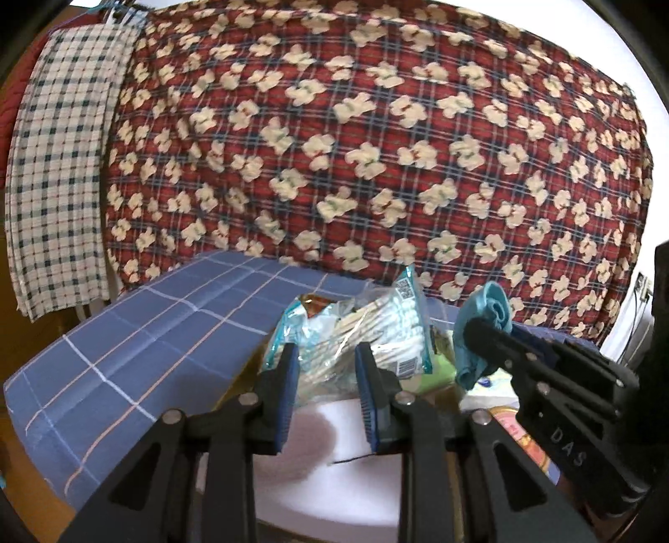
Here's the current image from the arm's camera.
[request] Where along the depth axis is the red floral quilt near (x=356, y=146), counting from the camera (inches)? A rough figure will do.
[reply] 17 in
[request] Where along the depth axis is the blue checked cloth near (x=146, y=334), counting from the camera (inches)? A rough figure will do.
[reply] 10 in
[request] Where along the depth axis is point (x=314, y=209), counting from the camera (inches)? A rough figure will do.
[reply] 20 in
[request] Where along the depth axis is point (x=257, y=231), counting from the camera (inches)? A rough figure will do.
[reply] 22 in
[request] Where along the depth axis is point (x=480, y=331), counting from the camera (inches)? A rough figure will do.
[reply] 5 in
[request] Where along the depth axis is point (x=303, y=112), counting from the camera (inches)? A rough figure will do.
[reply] 16 in
